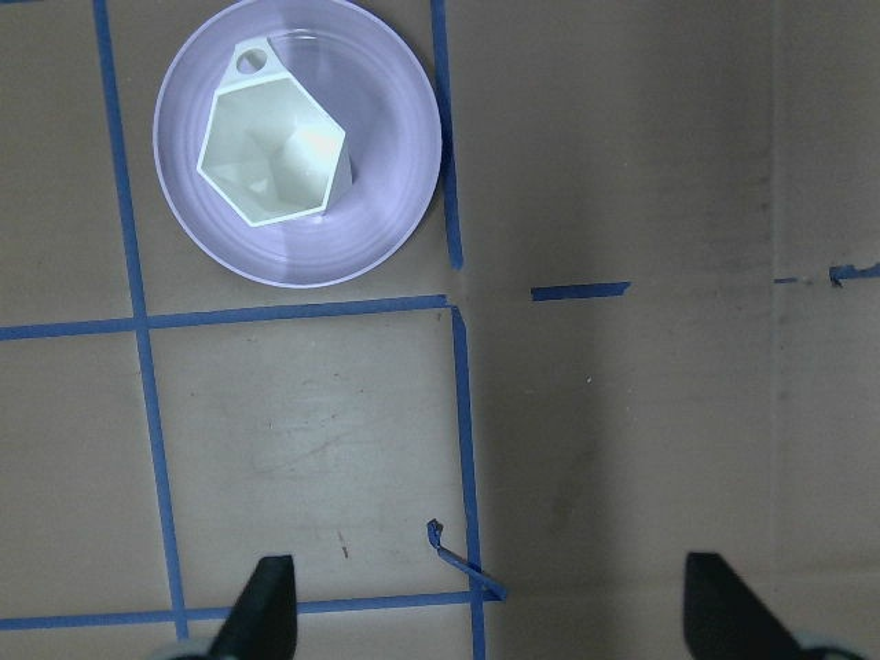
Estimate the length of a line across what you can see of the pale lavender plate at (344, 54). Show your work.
Actual span ≈ 19.8 cm
Edges: (154, 143), (440, 143)
Span in pixels = 440 - 154 = 286 px
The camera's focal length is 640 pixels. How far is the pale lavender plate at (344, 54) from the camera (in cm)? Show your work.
Depth = focal length × actual span / span in pixels = 640 × 19.8 / 286 = 44.3 cm
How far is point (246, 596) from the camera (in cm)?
12.4
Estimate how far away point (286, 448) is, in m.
0.496
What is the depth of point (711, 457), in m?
0.496
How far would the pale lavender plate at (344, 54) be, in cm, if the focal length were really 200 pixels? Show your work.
Depth = focal length × actual span / span in pixels = 200 × 19.8 / 286 = 13.8 cm
